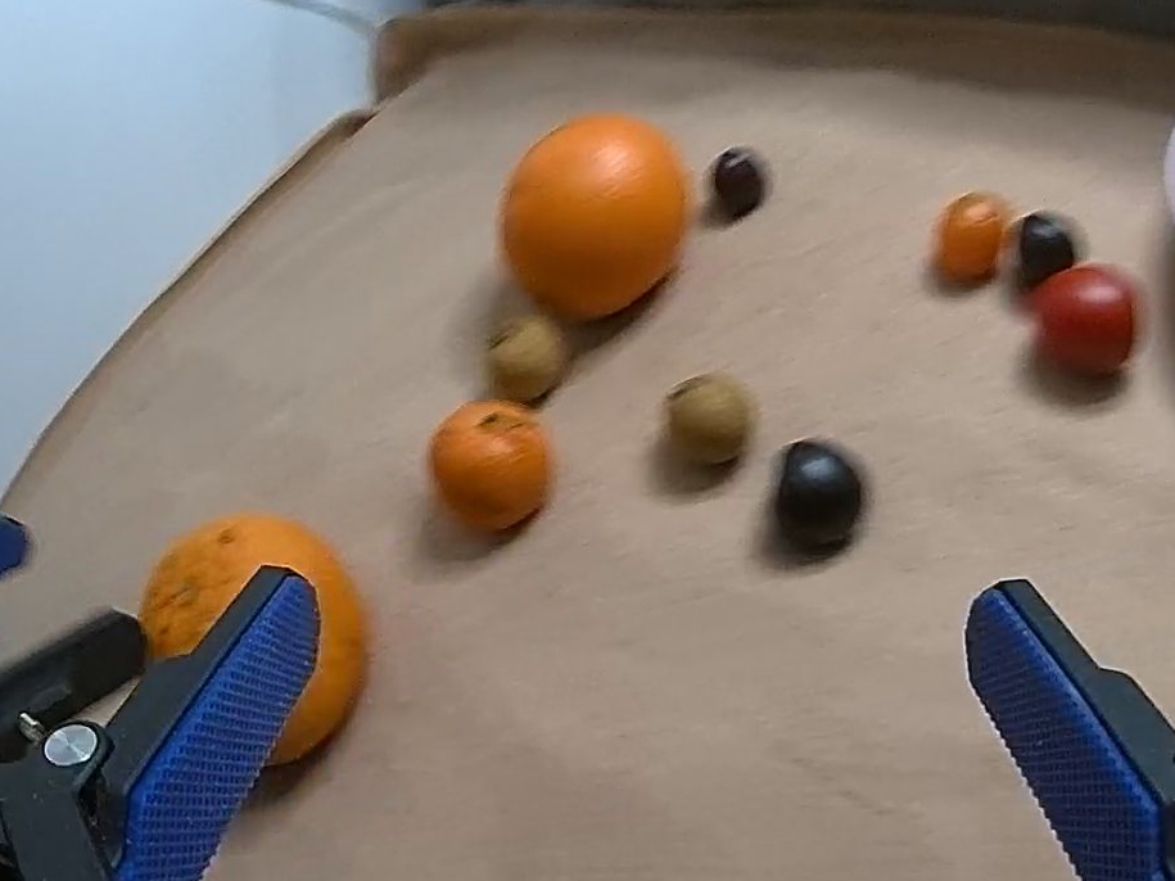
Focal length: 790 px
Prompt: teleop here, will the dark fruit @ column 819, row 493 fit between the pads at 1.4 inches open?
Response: Yes

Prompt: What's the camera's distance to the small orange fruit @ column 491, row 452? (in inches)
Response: 8.3 inches

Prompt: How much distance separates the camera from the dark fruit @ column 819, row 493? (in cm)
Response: 18.6 centimeters

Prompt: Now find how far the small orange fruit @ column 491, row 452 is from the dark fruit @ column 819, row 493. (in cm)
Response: 8.7 centimeters

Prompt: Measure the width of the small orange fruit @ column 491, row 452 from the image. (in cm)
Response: 3.4 centimeters

